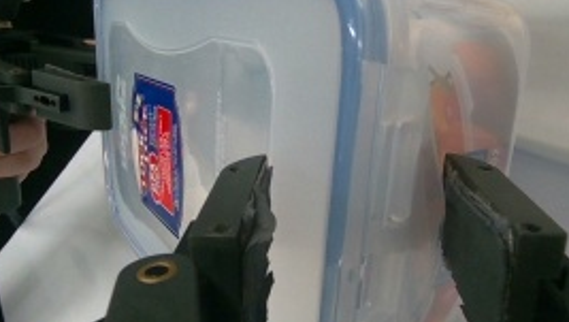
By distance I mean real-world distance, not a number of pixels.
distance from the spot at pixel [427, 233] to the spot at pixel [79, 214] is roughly 16.3 in
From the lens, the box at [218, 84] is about 5.4 in away.
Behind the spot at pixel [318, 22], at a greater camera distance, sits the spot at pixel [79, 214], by 14.2 in.
